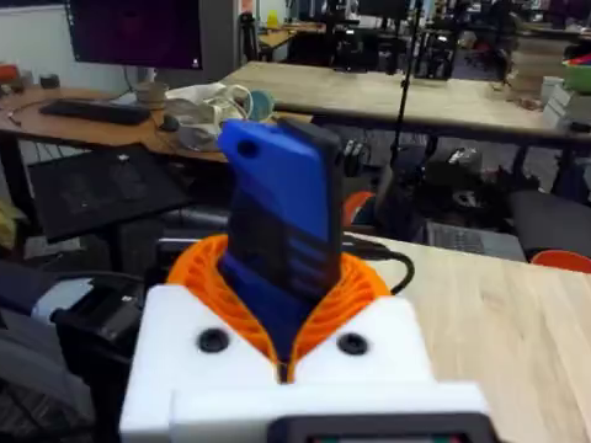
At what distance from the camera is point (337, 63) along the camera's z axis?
2.765 metres

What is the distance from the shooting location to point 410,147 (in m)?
3.148

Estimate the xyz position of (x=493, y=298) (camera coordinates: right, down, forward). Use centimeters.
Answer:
(31.1, 12.1, 73.0)

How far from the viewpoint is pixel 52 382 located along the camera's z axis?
37.5cm

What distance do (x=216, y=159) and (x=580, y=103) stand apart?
1494 mm

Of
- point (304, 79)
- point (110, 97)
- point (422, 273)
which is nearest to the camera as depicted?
point (422, 273)

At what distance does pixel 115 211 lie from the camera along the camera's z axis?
0.830 metres

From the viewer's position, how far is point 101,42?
5.621 ft

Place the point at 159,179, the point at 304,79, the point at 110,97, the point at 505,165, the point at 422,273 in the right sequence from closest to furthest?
the point at 422,273
the point at 159,179
the point at 110,97
the point at 304,79
the point at 505,165

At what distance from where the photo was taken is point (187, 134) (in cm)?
138.4

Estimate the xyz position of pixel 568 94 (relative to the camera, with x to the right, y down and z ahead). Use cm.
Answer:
(110.3, -51.8, 187.8)

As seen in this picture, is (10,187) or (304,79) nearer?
(10,187)

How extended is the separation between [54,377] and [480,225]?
226.9 cm

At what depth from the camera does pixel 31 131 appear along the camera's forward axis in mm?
1471

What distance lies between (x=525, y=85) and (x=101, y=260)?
2.191m

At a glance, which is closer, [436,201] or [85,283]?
[85,283]

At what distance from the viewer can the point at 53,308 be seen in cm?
34.4

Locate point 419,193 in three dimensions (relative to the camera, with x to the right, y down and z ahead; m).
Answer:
(0.690, -0.156, 2.563)

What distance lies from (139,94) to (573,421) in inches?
64.18

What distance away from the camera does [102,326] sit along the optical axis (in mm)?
330

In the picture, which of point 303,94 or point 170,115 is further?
point 303,94

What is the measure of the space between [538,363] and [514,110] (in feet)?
6.002

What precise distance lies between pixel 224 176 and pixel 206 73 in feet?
5.805
